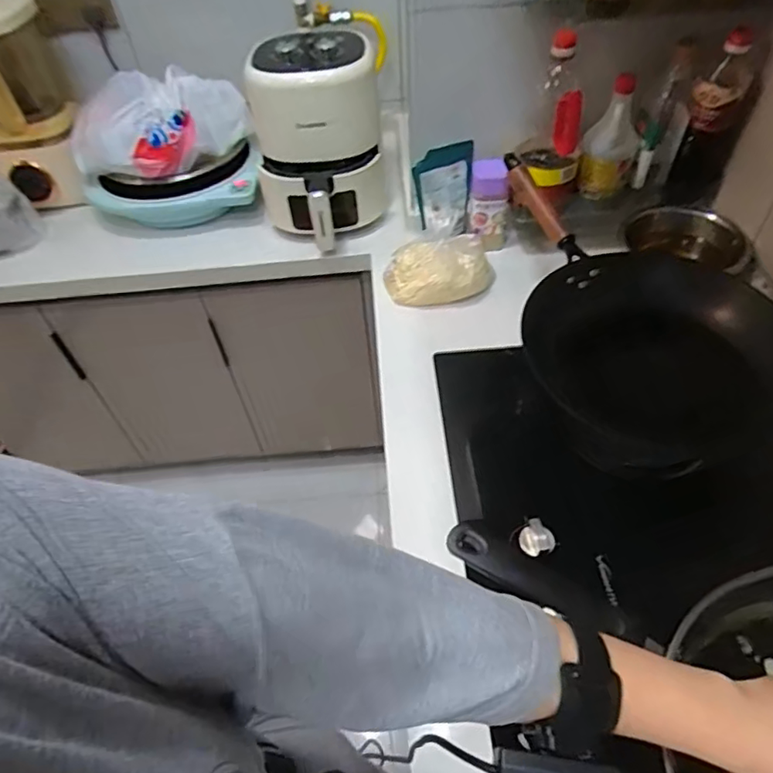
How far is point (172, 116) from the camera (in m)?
0.925
